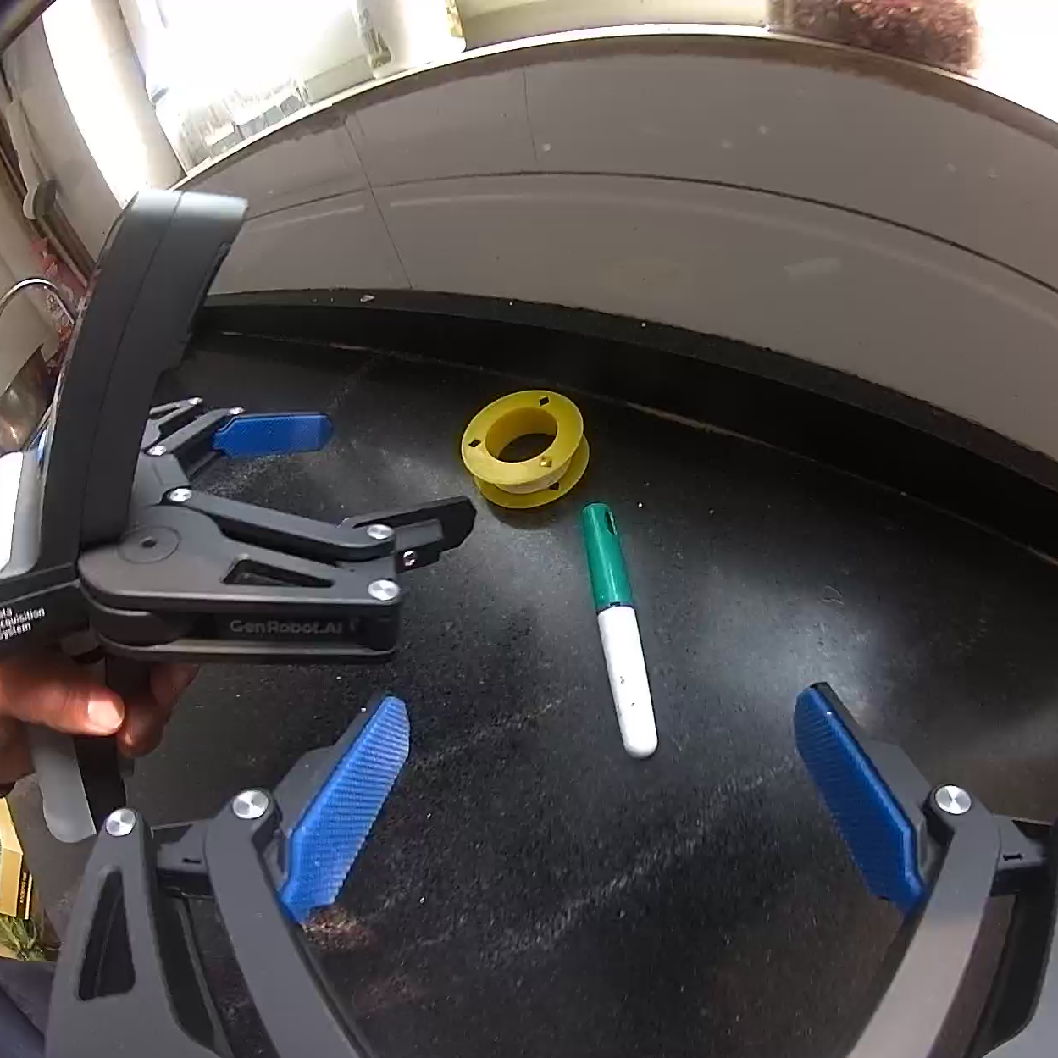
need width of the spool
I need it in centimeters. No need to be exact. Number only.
5
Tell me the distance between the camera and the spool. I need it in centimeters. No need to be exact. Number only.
21
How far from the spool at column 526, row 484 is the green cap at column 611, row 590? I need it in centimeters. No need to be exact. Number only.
6
